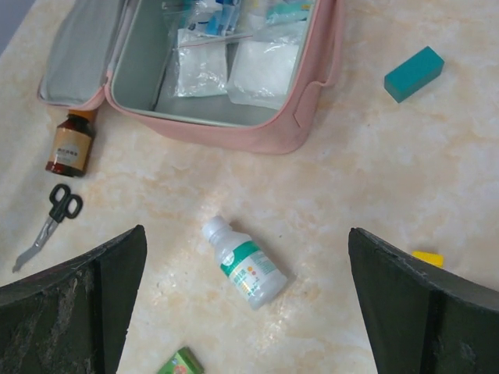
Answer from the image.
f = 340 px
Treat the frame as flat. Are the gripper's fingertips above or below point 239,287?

The gripper's fingertips appear above point 239,287 in the frame.

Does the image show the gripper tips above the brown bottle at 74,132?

No.

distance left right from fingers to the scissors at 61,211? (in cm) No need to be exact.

Close to 27 centimeters left.

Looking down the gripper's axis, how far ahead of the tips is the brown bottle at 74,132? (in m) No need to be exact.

Around 0.27 meters forward.

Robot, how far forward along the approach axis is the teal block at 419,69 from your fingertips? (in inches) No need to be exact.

9 inches more.

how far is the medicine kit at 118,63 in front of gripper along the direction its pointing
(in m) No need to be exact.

0.28 meters forward.

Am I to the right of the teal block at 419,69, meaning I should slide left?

No.

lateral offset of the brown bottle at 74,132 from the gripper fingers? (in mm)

Around 239 millimeters left.

